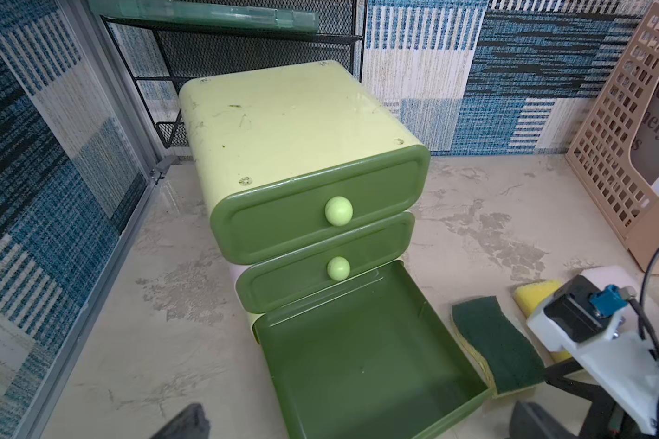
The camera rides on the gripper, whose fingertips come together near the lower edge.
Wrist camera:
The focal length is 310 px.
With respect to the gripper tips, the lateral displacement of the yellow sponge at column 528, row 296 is 9 inches right.
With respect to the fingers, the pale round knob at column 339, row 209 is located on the left.
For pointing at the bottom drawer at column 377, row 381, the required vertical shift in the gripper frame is down.
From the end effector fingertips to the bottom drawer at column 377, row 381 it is 11 inches.
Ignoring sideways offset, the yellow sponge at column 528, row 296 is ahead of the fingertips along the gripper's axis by 12 inches.
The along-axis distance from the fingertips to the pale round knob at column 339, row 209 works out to 8 inches.
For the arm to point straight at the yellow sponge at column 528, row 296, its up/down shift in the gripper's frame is 7 inches down.
